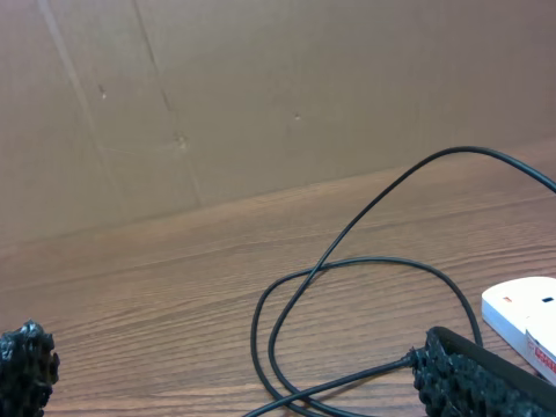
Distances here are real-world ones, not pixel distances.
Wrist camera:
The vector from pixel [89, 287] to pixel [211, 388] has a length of 27.7 cm.
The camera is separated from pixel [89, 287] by 49.3 cm.
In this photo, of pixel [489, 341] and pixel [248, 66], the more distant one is pixel [248, 66].
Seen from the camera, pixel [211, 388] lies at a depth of 31.0 cm.
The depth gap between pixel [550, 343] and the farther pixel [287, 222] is 29.5 cm.
